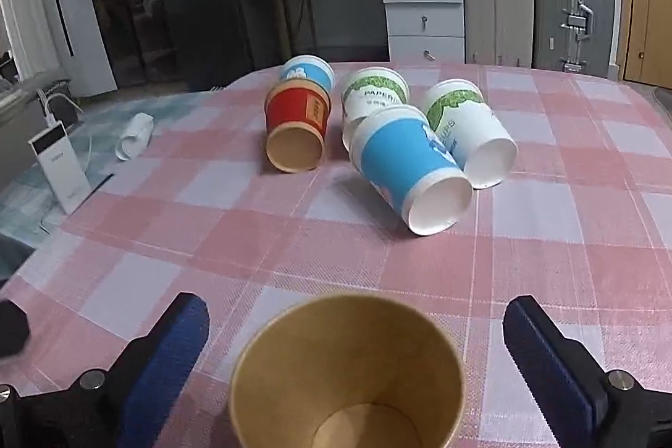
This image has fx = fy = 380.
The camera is 0.188 m above the tabletop.
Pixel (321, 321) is 0.075 m above the tabletop.
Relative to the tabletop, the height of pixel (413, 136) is 0.061 m.
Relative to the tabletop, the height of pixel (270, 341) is 0.079 m.
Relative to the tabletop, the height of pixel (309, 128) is 0.045 m.
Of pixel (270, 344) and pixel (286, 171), pixel (286, 171) is lower.
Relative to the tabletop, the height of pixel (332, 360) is 0.052 m.
